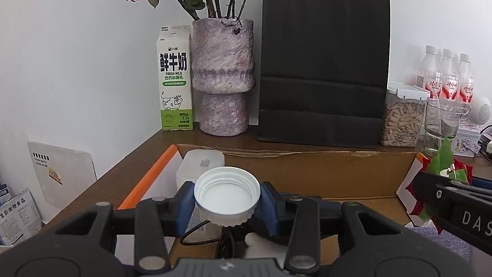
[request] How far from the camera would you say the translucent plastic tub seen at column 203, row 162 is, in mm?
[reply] 255 millimetres
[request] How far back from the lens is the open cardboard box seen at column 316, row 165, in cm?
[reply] 30.4 centimetres
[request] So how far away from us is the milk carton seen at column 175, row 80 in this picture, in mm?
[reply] 548 millimetres
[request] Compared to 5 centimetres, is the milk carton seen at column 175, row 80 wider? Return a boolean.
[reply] true
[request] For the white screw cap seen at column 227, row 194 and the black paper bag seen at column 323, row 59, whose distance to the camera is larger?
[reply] the black paper bag
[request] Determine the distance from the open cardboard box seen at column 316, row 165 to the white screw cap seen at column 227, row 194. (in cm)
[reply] 19.8 centimetres
